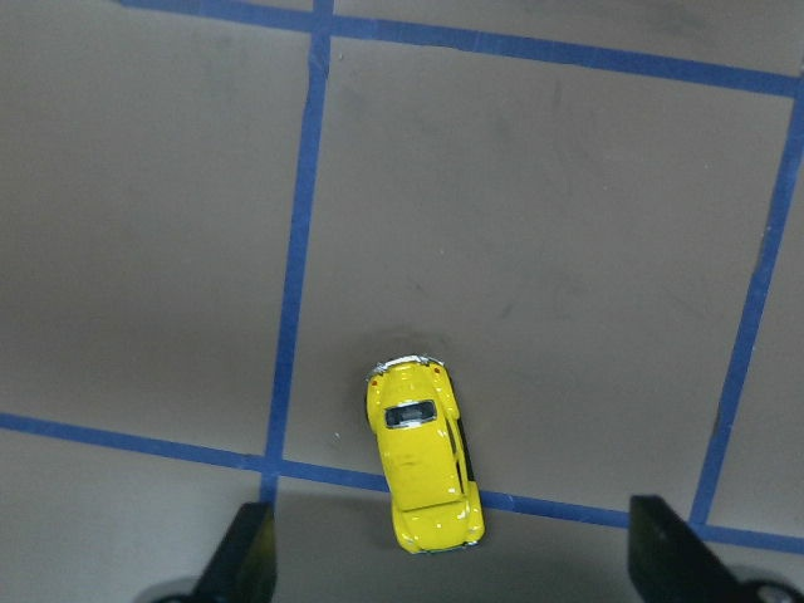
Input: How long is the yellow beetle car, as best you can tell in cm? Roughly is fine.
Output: Approx. 10 centimetres
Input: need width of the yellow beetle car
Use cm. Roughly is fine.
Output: Approx. 4 centimetres
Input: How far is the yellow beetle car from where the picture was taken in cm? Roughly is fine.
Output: Approx. 29 centimetres
